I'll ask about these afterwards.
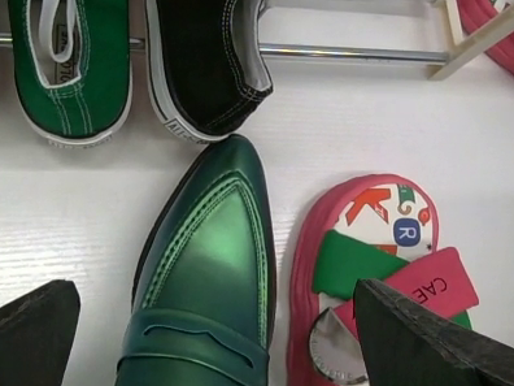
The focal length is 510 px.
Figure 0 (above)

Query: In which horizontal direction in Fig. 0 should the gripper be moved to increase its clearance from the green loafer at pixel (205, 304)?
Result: right
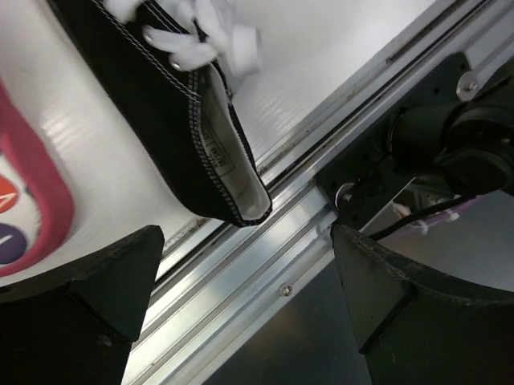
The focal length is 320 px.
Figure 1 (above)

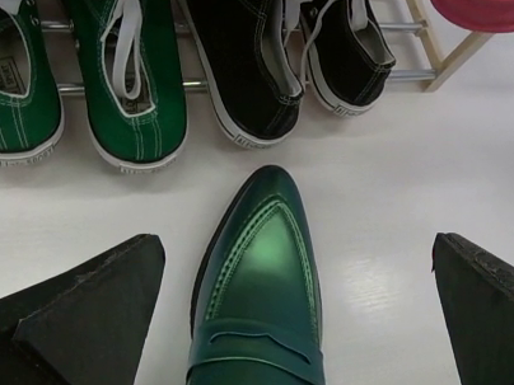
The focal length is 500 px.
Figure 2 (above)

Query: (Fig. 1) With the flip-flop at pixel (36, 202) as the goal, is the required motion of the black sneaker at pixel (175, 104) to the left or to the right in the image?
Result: left
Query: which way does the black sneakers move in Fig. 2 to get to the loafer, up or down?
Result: down
